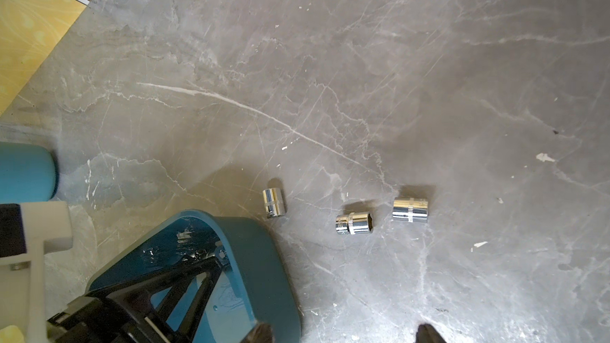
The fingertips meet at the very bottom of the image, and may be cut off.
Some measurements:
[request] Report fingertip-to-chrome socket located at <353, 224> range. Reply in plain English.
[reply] Roughly 10.5 cm.
